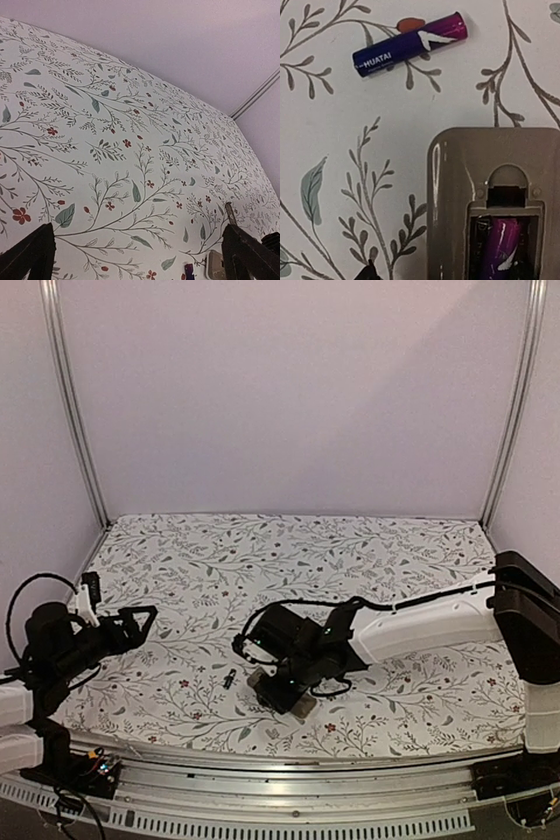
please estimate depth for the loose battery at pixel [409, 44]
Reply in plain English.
I'd say 10.2 centimetres.
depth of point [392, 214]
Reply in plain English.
11.2 centimetres or so.
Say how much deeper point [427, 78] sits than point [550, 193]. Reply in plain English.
2.6 centimetres more distance.
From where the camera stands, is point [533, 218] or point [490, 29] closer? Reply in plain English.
Looks like point [533, 218].
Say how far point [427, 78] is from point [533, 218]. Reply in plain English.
Best guess: 6.3 centimetres.
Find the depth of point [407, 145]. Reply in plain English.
Roughly 11.1 centimetres from the viewpoint.
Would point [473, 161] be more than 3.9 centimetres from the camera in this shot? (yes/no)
Yes
